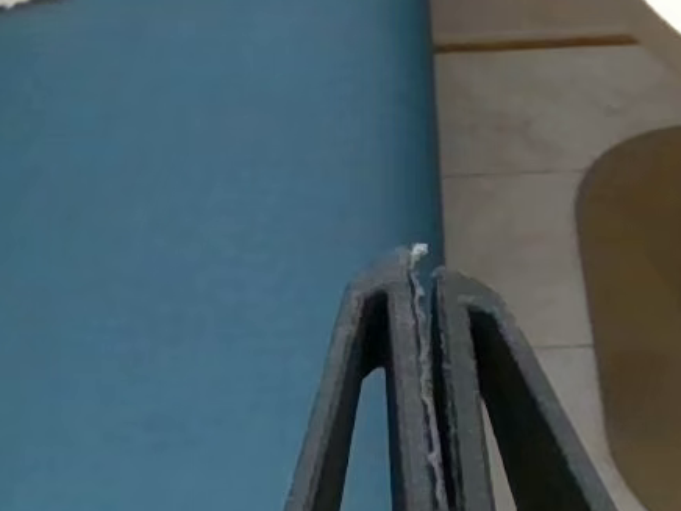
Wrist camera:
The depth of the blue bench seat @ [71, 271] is 73 cm.
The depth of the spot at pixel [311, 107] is 85 cm.
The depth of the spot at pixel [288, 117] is 84 cm.
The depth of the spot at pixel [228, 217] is 76 cm.
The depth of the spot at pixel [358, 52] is 90 cm.
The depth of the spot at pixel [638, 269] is 135 cm.
